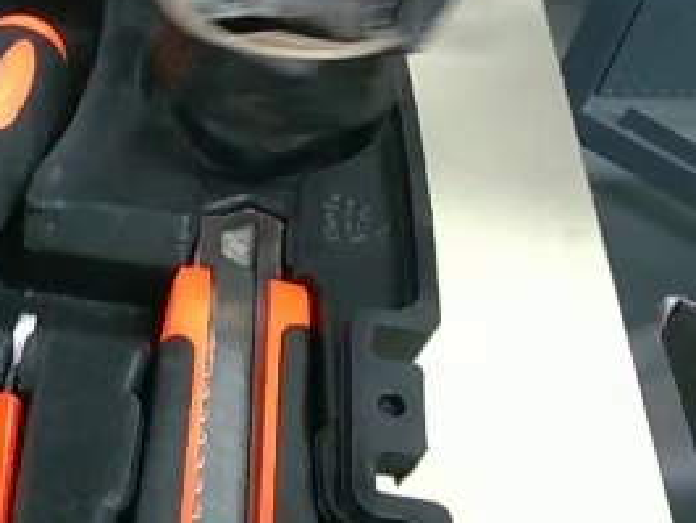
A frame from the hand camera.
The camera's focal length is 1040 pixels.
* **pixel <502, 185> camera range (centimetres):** 26.0
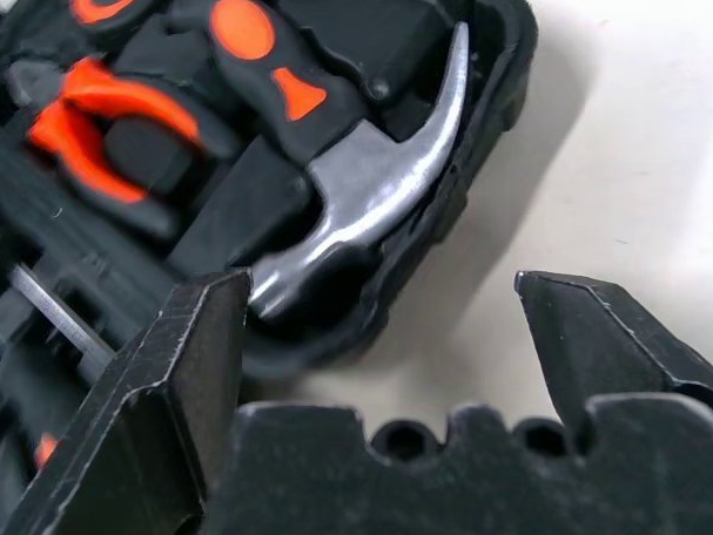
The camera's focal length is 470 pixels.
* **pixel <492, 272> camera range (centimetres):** 13.2
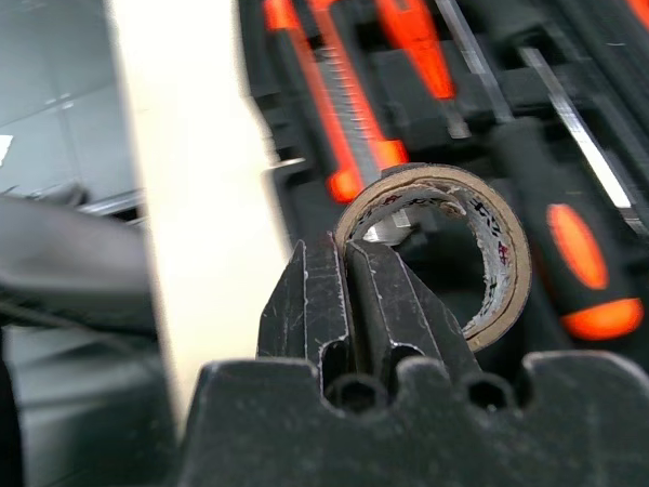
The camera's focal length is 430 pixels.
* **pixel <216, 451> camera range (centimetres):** 4.1
